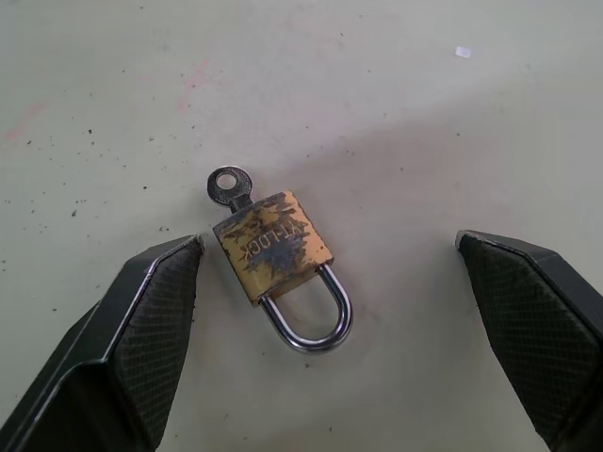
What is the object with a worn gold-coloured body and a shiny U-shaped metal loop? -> A padlock
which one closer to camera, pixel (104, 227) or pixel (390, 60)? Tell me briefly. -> Pixel (104, 227), I think.
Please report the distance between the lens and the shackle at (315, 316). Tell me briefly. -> Roughly 9.6 cm.
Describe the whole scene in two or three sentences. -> A small, worn brass padlock with a key in it lies on a pale, slightly dirty surface. Two black gripper fingers with textured inner pads reach in from the left and right edges. The surface has scattered dark specks, faint pink marks and a tiny white piece near the top right.
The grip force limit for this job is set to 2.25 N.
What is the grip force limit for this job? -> The grip force limit is 2.25 N.
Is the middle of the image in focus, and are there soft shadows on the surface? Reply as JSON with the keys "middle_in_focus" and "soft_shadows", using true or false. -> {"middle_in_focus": true, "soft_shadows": true}
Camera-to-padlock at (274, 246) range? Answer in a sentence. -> It's about 9.3 cm away.
